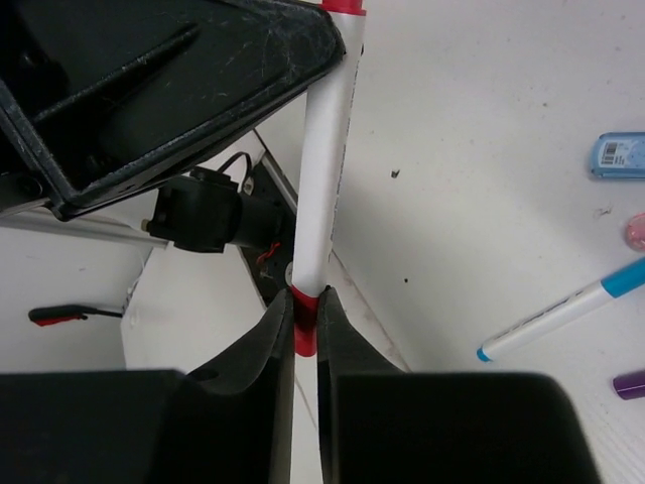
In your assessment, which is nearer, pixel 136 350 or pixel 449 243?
pixel 449 243

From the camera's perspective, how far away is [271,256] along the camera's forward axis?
1.621ft

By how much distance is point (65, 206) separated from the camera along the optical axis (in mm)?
112

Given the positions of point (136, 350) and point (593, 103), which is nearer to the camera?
point (593, 103)

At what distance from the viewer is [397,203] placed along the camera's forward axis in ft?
1.197

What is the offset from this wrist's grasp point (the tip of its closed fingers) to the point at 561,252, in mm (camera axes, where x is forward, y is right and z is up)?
(106, 159, 14)

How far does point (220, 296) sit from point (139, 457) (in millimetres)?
584

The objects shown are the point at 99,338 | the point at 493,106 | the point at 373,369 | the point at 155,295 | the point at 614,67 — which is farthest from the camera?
the point at 99,338

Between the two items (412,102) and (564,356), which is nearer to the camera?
(564,356)

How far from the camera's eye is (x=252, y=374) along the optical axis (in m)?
0.073

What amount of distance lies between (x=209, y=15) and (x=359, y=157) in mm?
323

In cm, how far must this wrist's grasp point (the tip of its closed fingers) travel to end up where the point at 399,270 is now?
21.5

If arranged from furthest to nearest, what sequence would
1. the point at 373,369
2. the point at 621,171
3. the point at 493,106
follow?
the point at 493,106 → the point at 621,171 → the point at 373,369

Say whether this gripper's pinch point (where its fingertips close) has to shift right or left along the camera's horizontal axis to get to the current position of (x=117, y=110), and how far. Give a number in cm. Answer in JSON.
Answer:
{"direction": "left", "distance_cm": 5.2}

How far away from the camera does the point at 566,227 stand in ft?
0.838

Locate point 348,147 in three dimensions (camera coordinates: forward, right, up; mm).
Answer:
(426, 25, 104)

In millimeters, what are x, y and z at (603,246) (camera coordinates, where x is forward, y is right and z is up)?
(239, 169, -1)

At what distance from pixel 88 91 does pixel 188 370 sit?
24.05 inches

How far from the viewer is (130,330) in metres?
0.893

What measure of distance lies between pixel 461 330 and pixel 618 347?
0.099m

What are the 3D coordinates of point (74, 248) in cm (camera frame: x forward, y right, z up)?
(78.1, -49.6, -0.7)

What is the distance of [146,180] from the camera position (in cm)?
12.3

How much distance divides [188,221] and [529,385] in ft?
1.275

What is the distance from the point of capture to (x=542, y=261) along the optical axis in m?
0.264

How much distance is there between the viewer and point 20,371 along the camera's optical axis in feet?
2.997

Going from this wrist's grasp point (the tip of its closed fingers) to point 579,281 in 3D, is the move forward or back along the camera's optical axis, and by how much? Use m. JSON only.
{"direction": "forward", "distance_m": 0.096}

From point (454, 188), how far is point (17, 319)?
36.24 inches
